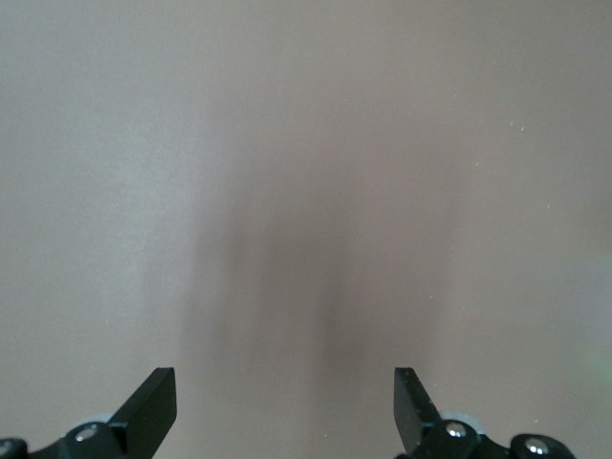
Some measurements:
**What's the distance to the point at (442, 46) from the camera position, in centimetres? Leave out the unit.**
36.2

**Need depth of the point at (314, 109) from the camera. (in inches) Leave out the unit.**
13.1

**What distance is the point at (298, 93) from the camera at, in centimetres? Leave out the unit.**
32.7

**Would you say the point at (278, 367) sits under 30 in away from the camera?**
yep

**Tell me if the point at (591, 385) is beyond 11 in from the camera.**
yep

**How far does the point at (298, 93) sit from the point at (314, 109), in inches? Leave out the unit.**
0.8

